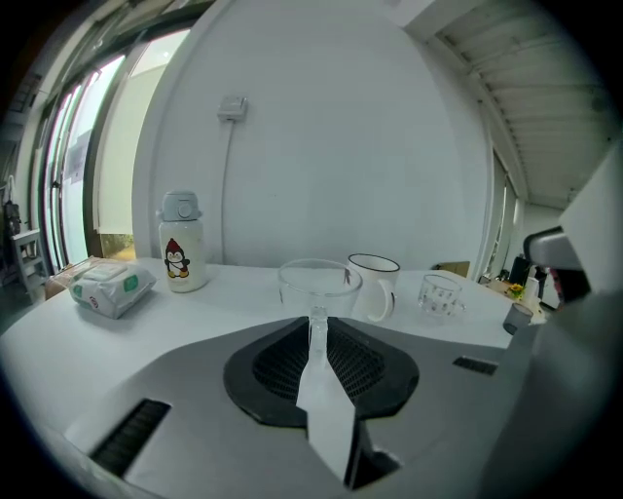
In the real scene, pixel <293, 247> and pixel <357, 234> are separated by 9.7 in, point to point.
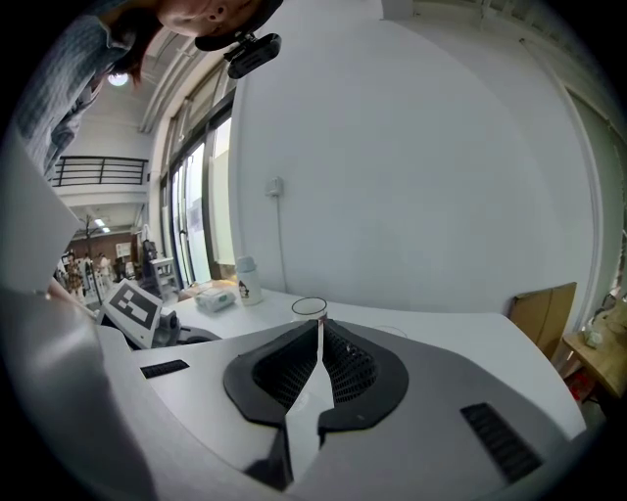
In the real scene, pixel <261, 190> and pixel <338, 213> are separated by 17.8 in, point to point.
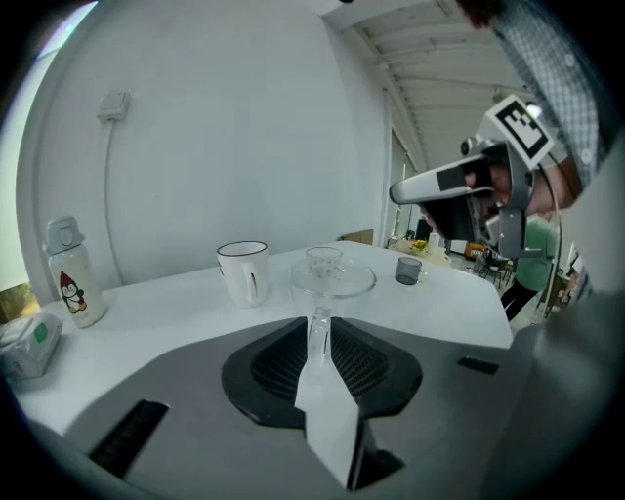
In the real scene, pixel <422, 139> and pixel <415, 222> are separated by 89.0 in, point to point.
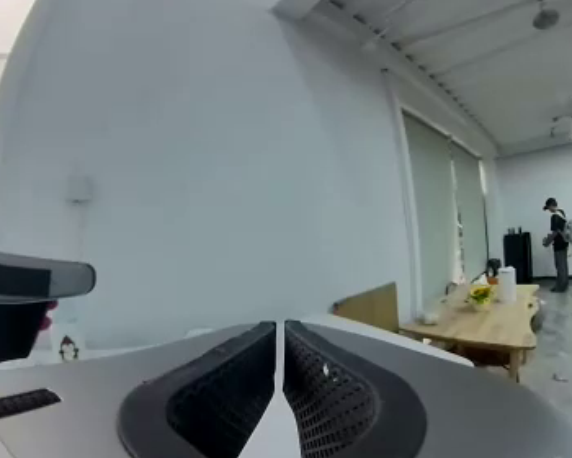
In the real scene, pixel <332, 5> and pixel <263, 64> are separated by 32.3 in, point to point.
